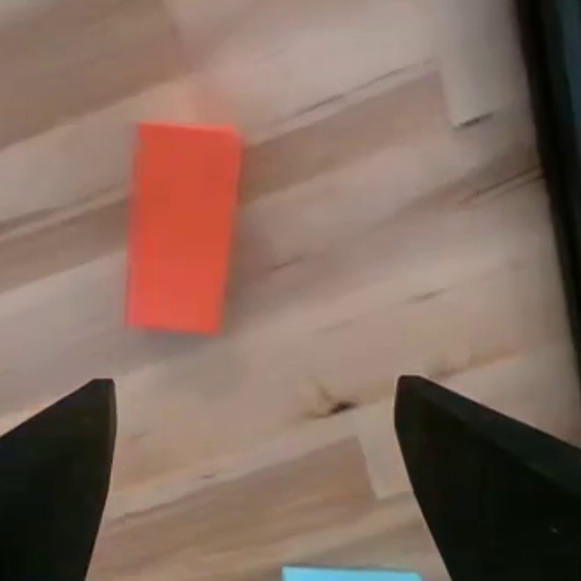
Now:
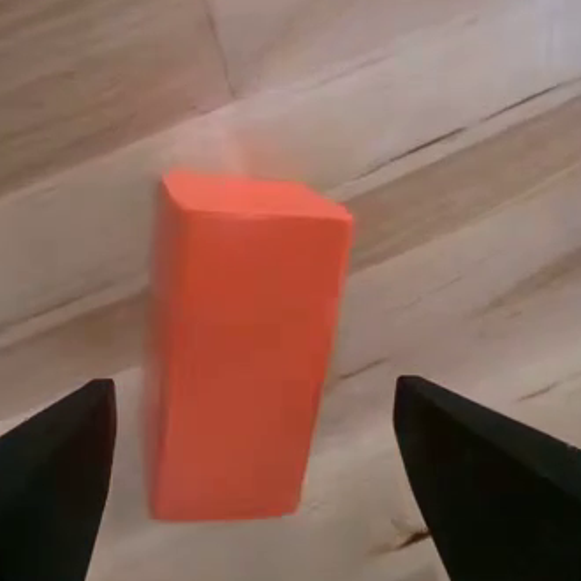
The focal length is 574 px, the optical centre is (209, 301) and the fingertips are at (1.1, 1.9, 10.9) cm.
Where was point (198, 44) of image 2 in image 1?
[162, 38]
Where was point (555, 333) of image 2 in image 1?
[435, 248]
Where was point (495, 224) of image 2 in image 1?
[376, 163]
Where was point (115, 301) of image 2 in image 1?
[114, 202]
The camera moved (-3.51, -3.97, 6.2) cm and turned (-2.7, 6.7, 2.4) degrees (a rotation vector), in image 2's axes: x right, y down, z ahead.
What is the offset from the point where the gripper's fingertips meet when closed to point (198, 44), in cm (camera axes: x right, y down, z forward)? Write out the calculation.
In image 1: (162, 38)
Lens distortion: small
Corrected for the turn = (162, 38) rotated by (2.7, -6.7, -2.4) degrees = (79, 3)
Disparity in x = 79 - 198 = -119 px
Pixels from centre = 79 - 209 = -130 px
Depth = (focal length * move right - pixels from centre * move ahead) / disparity = (574 * (-3.51) - (-130) * 6.2) / (-119) = (-2014.74 - (-806)) / (-119) = -1208.74 / (-119) = 10.2 cm
Right of the camera = (x - centre x) * depth / focal length = (198 - 209) * 10.2 / 574 = -0.2 cm
Down from the camera = (y - centre y) * depth / focal length = (44 - 301) * 10.2 / 574 = -4.6 cm
Offset = (right, down, depth) - fingertips = (-0.2, -4.6, 10.2) - (1.1, 1.9, 10.9) = (-1.3, -6.5, -0.7) cm
Is that point where the fingertips would close? no
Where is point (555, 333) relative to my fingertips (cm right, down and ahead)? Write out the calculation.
In image 1: (435, 248)
Lens distortion: small
Corrected for the turn = (435, 248) rotated by (2.7, -6.7, -2.4) degrees = (359, 215)
Disparity in x = 359 - 555 = -196 px
Pixels from centre = 359 - 209 = 150 px
Depth = (focal length * move right - pixels from centre * move ahead) / disparity = (574 * (-3.51) - 150 * 6.2) / (-196) = (-2014.74 - 930) / (-196) = -2944.74 / (-196) = 15.0 cm
Right of the camera = (x - centre x) * depth / focal length = (555 - 209) * 15.0 / 574 = 9.0 cm
Down from the camera = (y - centre y) * depth / focal length = (333 - 301) * 15.0 / 574 = 0.8 cm
Offset = (right, down, depth) - fingertips = (9.0, 0.8, 15.0) - (1.1, 1.9, 10.9) = (7.9, -1.1, 4.1) cm
Is that point where the fingertips would close? no
